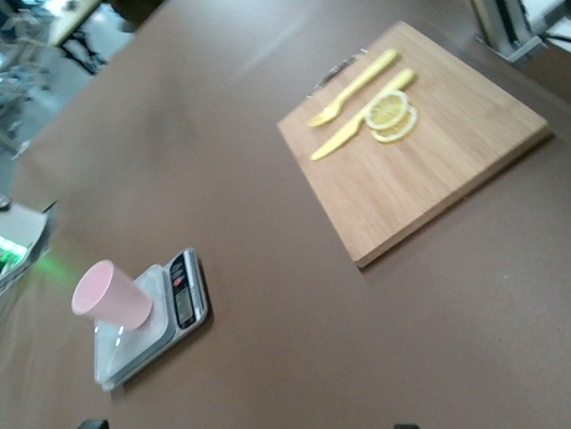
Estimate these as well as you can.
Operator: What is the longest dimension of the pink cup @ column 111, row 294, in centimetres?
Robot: about 10.2 centimetres
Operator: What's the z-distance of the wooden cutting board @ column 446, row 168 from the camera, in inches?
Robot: about 20.4 inches
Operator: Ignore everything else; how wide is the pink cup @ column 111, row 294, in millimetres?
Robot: about 66 millimetres
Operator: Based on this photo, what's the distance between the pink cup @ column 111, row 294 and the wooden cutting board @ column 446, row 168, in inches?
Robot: about 17.0 inches
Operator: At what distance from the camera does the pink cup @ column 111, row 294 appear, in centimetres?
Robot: about 61.4 centimetres
